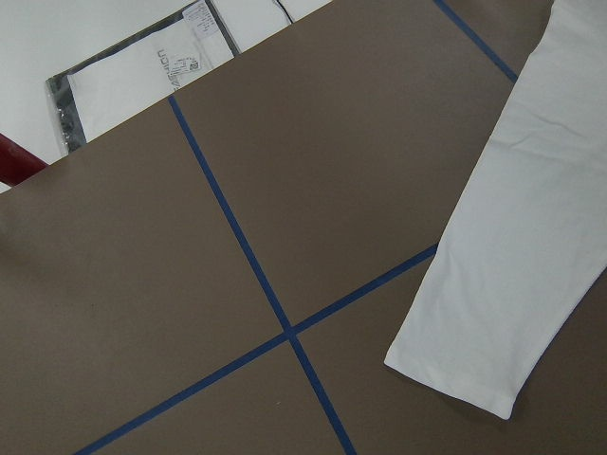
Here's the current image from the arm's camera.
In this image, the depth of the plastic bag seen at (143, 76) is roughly 768 mm.
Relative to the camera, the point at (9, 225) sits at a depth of 629 mm.
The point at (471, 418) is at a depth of 441 mm.
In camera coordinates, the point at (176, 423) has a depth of 494 mm.
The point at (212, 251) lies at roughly 556 mm from the camera.
